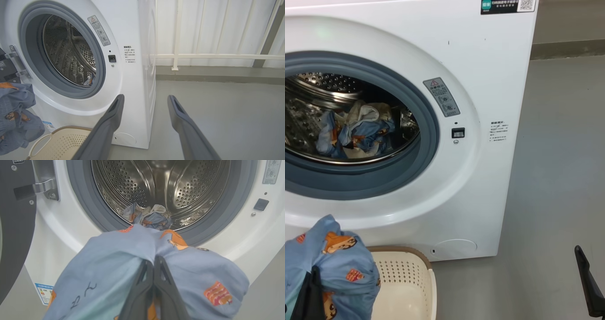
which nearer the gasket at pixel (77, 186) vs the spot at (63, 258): the gasket at pixel (77, 186)
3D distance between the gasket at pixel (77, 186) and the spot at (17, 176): 8.5 centimetres
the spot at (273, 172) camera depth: 23.1 centimetres
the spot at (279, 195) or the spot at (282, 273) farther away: the spot at (282, 273)
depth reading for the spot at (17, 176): 21.2 centimetres
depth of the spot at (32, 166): 22.9 centimetres
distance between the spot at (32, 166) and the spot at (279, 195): 40.6 centimetres
